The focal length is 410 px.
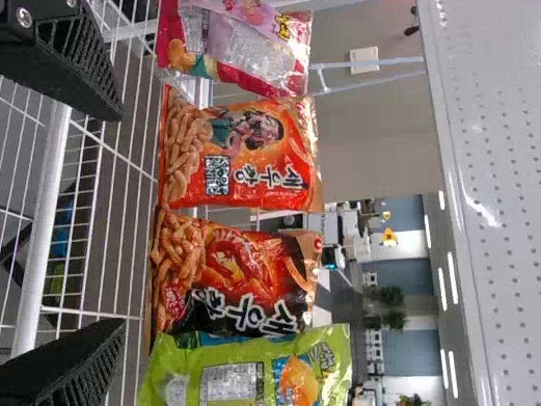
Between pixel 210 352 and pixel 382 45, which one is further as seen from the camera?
pixel 382 45

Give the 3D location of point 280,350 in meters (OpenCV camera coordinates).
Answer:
(0.011, 0.158, 0.432)

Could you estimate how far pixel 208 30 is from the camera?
0.56m

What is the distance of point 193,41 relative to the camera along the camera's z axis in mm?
552

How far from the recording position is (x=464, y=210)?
19.10 inches

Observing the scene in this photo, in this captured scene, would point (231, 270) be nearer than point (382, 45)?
Yes

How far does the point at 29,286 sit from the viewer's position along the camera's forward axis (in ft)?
1.04

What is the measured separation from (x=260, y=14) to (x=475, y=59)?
30.1 cm

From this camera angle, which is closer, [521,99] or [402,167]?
[521,99]

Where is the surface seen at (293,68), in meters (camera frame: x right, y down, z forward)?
(0.033, -0.196, 0.598)

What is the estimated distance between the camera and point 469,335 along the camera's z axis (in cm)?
43.8

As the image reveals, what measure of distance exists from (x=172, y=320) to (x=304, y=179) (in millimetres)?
239

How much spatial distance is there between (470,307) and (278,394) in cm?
23.4

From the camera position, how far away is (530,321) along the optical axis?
42.8 cm

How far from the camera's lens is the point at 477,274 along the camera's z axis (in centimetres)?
45.7

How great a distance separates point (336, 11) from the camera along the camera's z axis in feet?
6.21

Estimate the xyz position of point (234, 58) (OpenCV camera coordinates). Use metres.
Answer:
(-0.049, -0.195, 0.562)

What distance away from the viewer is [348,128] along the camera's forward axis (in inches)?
67.28

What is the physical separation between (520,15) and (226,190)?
46.9cm

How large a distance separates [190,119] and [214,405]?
330 millimetres

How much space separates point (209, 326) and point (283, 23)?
43.2cm
